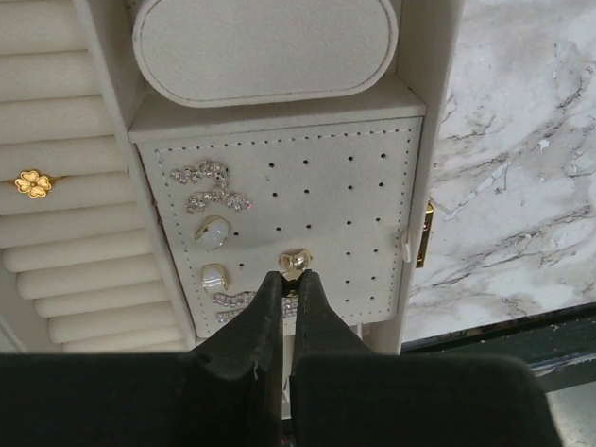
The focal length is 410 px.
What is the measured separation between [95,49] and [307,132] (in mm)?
65

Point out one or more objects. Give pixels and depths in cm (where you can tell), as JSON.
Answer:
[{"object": "small gold stud", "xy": [295, 262], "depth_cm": 17.1}, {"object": "ring rolls", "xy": [6, 120]}, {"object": "gold clover ring", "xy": [33, 183]}]

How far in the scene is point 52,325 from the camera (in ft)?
0.60

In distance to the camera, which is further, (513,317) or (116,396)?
(513,317)

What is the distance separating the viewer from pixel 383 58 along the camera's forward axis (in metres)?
0.12

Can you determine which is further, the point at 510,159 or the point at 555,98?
the point at 510,159

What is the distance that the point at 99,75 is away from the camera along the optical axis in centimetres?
11.7

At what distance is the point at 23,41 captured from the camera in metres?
0.12

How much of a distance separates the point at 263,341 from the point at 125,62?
0.322ft

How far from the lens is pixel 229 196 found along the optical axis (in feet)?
0.49

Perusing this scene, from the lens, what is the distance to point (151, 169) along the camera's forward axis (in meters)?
0.14

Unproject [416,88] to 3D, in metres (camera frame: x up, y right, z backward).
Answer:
(0.047, 0.041, -0.141)

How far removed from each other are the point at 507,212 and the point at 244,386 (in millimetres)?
277

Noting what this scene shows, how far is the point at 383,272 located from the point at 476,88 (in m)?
0.12

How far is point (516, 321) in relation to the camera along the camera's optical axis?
0.36m

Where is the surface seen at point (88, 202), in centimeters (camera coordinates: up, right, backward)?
(0.7, -7.5, -15.0)

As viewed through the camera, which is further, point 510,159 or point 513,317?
point 513,317

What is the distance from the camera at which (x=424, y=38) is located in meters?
0.13
